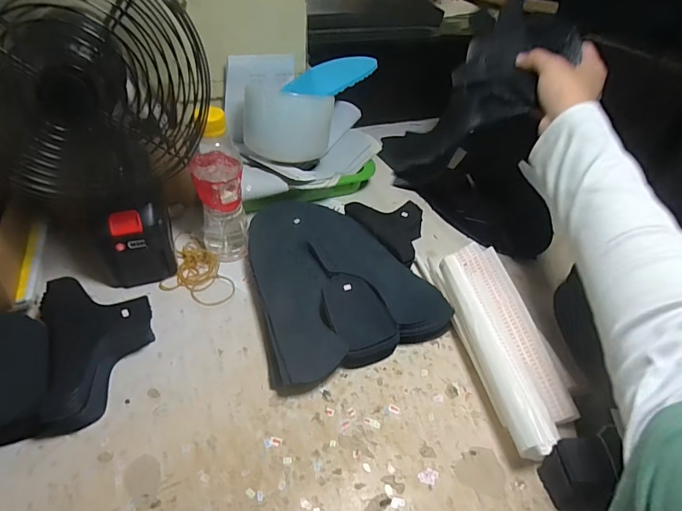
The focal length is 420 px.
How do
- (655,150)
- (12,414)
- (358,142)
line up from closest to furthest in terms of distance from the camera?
(12,414), (358,142), (655,150)

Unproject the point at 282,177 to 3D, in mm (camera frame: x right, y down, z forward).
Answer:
(-78, -103, 559)

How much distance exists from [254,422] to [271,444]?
0.027 meters

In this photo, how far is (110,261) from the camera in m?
0.452

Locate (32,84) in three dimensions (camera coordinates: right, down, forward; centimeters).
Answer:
(-22.6, -12.5, 30.1)

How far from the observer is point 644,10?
1.573 meters

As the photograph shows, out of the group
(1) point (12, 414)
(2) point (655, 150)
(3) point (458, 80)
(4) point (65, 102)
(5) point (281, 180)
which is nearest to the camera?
(4) point (65, 102)

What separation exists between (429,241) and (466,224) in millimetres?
62

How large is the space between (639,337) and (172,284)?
450 millimetres

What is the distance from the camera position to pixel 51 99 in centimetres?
31.7

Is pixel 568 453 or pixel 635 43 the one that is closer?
pixel 568 453

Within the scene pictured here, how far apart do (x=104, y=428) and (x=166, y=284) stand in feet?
0.562

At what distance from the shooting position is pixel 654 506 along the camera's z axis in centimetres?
21.8

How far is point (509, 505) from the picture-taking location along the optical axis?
361mm

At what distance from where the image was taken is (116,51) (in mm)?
345

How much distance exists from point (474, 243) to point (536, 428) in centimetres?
25.4

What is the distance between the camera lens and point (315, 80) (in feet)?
2.048

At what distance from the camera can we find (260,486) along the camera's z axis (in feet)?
1.170

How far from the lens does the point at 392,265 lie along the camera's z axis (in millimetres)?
496

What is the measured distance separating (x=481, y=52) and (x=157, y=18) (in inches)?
13.40

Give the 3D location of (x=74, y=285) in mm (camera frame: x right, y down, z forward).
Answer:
(-273, 30, 422)

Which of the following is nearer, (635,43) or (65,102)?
(65,102)

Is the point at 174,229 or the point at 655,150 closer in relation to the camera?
the point at 174,229
